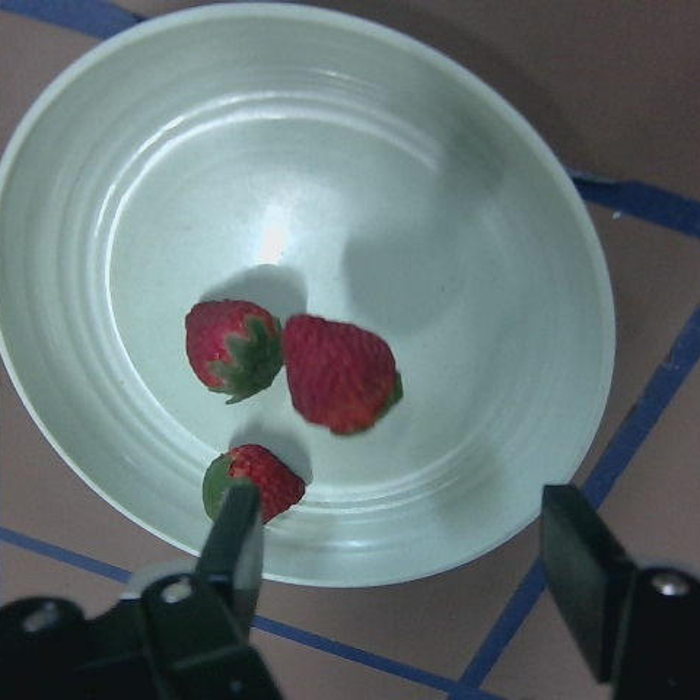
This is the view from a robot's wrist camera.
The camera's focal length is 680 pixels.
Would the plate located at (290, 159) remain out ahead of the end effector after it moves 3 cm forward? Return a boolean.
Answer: True
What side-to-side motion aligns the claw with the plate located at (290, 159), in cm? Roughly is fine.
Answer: 3 to the left
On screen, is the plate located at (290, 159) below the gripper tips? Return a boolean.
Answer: False
